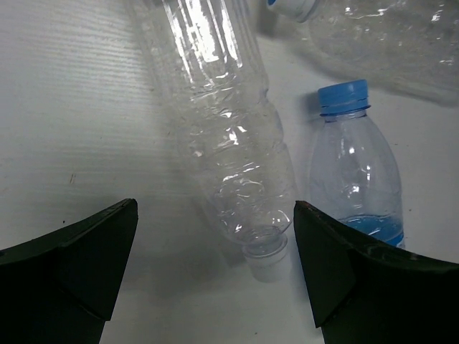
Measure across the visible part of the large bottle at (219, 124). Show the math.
True span: about 7.5 cm
Opposite edges: (178, 139), (272, 106)
Apparent span = sqrt((272 - 178)^2 + (139 - 106)^2) = 100 px
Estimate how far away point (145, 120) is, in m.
0.189
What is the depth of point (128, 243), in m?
0.137
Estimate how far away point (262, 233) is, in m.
0.185
